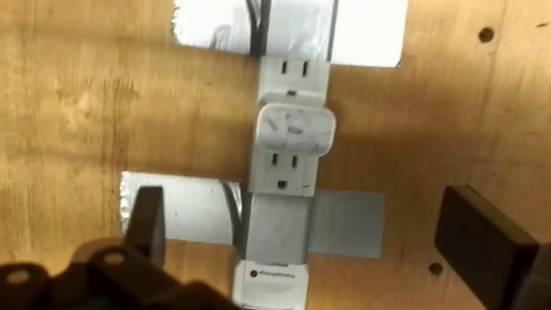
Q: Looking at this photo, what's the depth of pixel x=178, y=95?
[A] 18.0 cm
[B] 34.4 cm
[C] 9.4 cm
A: B
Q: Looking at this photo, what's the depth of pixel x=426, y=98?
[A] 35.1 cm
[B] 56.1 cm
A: A
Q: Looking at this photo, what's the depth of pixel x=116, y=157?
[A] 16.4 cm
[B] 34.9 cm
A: B
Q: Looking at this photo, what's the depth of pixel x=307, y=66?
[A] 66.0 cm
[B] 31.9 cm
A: B
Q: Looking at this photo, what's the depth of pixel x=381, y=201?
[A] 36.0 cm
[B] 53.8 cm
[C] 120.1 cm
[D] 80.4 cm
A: A
